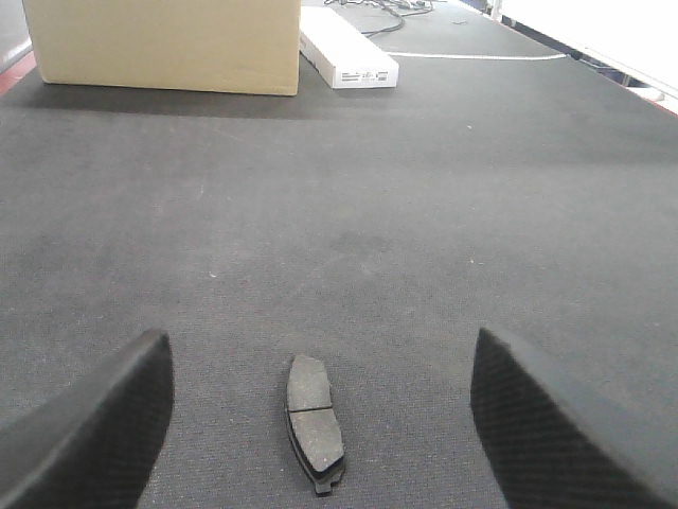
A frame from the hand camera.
Query: Give an estimate of the distance between the surface at (x=417, y=256) and the surface at (x=235, y=399). (Unit: centimeters)
Result: 26.3cm
Query: Camera-wise, the surface at (x=663, y=169) or the surface at (x=203, y=235), which is closer?
Result: The surface at (x=203, y=235)
Query: please estimate depth for the surface at (x=417, y=256)
(Unit: centimeters)
Result: 57.2cm
Query: From this vantage point, how far off is the surface at (x=163, y=225)? (Unit: centimeters)
Result: 58.5cm
Query: Estimate how far from the lens the surface at (x=572, y=150) is. (Unit: centimeters)
Result: 86.3cm
Query: Hey, which is nearer the camera, the surface at (x=474, y=245) or the surface at (x=235, y=399)?
Result: The surface at (x=235, y=399)
